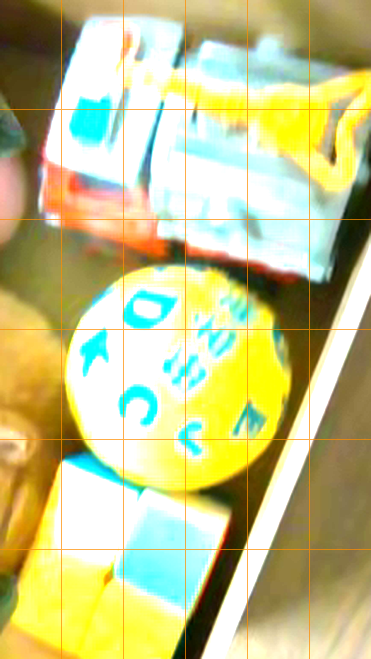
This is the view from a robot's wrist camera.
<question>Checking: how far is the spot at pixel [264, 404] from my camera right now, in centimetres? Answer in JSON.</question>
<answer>{"value_cm": 14}</answer>
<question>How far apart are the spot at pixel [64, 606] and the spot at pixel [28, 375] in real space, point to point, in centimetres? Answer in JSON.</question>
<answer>{"value_cm": 6}</answer>
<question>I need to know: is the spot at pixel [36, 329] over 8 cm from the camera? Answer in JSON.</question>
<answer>{"value": true}</answer>
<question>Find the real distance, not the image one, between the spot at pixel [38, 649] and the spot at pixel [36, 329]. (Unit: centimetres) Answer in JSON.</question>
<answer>{"value_cm": 9}</answer>
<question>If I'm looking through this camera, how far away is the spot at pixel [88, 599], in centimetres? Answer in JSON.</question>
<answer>{"value_cm": 15}</answer>
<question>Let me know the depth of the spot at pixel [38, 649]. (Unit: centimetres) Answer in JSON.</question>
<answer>{"value_cm": 15}</answer>
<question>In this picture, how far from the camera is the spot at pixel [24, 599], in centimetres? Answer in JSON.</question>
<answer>{"value_cm": 15}</answer>
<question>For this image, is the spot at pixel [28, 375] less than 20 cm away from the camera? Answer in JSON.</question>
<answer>{"value": true}</answer>
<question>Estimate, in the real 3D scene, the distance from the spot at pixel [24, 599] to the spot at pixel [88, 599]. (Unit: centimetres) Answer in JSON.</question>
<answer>{"value_cm": 2}</answer>
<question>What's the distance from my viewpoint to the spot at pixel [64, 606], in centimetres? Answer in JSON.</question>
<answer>{"value_cm": 15}</answer>
